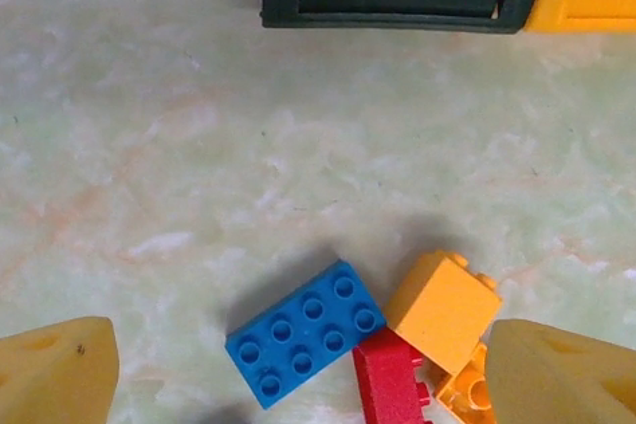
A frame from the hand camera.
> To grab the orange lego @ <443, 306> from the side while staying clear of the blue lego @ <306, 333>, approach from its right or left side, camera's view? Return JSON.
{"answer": "right"}
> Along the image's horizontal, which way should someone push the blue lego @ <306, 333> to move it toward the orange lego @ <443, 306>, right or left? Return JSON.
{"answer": "right"}
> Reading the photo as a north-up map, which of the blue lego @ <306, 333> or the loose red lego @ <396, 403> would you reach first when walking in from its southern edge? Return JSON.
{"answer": "the loose red lego"}
